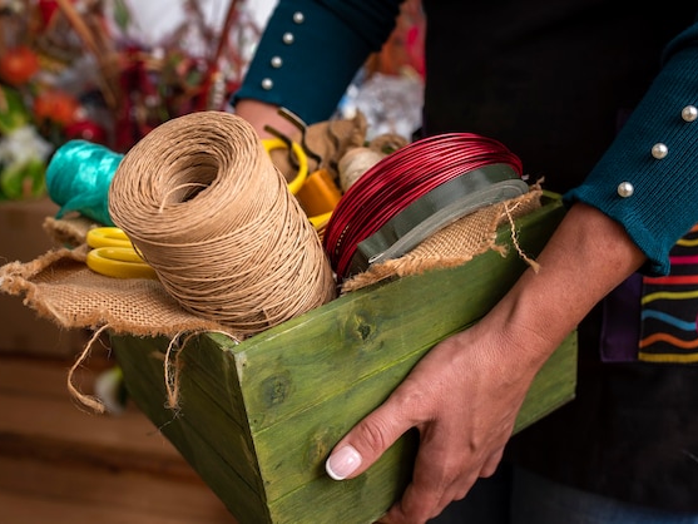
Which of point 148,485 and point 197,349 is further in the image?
point 148,485

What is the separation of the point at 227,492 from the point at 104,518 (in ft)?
4.03

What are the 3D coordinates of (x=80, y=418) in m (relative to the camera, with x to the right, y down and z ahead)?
(-0.72, 0.42, 1.99)

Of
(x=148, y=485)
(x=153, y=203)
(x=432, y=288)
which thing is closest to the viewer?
(x=153, y=203)

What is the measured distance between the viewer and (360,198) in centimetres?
64

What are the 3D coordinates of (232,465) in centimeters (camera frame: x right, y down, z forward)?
(-10, 18, 65)

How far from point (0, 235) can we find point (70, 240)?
151 centimetres

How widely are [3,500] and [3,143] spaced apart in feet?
3.19

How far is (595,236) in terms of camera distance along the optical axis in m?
0.59

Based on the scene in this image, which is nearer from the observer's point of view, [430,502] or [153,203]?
[153,203]

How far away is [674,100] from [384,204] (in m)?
0.24

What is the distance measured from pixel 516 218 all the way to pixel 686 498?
0.33 metres

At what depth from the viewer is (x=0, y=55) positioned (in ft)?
7.03

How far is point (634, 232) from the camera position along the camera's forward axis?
575 mm

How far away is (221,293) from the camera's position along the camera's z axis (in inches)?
22.1

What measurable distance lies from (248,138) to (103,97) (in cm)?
176

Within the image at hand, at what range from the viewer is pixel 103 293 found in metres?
0.59

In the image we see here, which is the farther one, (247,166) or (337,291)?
(337,291)

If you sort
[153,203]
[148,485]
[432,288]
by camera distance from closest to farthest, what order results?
[153,203] → [432,288] → [148,485]

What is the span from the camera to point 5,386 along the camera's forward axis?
2.12 m

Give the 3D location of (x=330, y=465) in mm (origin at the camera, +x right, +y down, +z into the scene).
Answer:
(-15, 167, 611)

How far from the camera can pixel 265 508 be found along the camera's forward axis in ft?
1.99

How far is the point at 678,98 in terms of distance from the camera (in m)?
0.57
